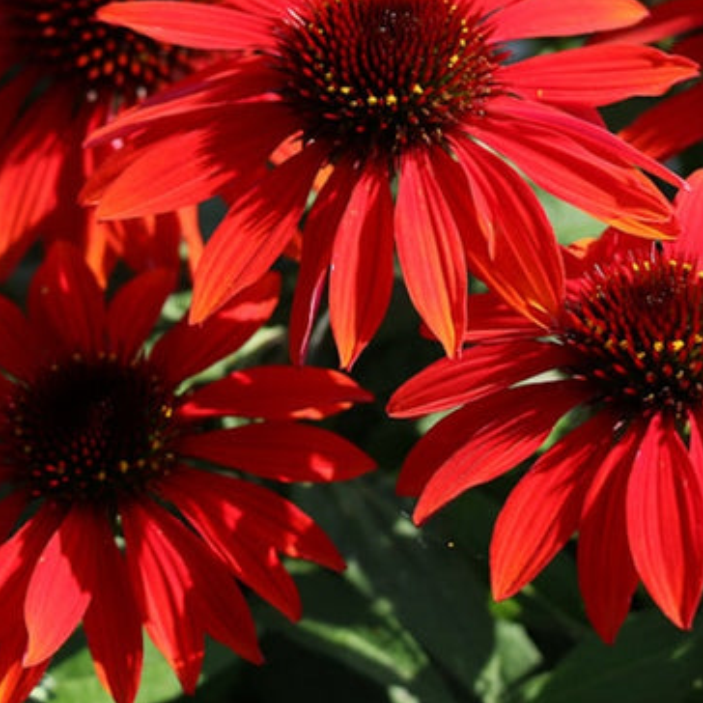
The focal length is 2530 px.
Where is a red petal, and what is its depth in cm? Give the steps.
Pixel: (607, 541)
Edges: (601, 638), (628, 429)
Span in the image = sqrt((628 - 601)^2 + (638 - 429)^2) = 211 px
Actual span: about 2.8 cm
Distance = focal length * actual span / span in the image = 2530 * 2.8 / 211 = 33.6 cm
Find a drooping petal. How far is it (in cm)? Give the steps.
Pixel: (667, 522)
Edges: (655, 416), (680, 626)
Span in the image = sqrt((680 - 655)^2 + (626 - 416)^2) = 211 px
Actual span: about 2.8 cm
Distance = focal length * actual span / span in the image = 2530 * 2.8 / 211 = 33.6 cm
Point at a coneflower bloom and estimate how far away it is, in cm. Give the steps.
Pixel: (389, 105)
Edges: (105, 140), (690, 64)
Span in the image = sqrt((690 - 105)^2 + (140 - 64)^2) = 590 px
Actual span: about 8.4 cm
Distance = focal length * actual span / span in the image = 2530 * 8.4 / 590 = 36.0 cm
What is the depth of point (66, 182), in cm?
40.2
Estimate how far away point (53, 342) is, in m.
0.390
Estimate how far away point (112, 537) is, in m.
0.364
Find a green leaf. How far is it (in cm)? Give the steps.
Pixel: (410, 578)
Edges: (329, 487), (487, 665)
Span in the image = sqrt((487 - 329)^2 + (665 - 487)^2) = 238 px
Actual span: about 3.7 cm
Distance = focal length * actual span / span in the image = 2530 * 3.7 / 238 = 39.3 cm
